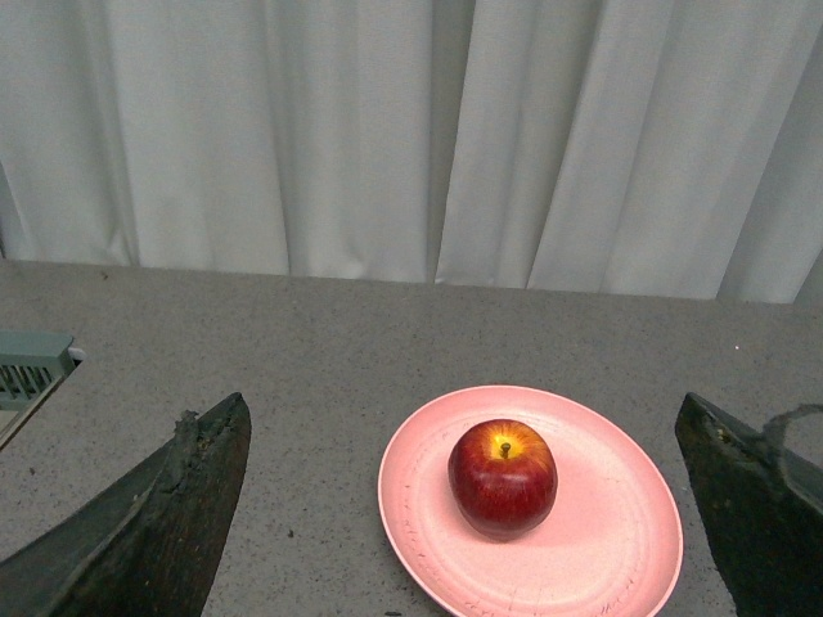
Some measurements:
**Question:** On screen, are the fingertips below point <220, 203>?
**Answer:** yes

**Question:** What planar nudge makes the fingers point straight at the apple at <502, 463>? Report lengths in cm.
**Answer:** 5.3 cm right, then 19.7 cm down

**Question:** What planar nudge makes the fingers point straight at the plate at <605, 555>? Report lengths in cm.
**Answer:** 13.2 cm right, then 27.1 cm down

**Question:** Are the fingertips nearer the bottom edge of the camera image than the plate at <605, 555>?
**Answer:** no

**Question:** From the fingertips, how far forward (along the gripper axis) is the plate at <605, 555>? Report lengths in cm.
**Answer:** ~15.6 cm

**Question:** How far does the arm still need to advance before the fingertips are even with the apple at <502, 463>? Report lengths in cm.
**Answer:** ~17.5 cm

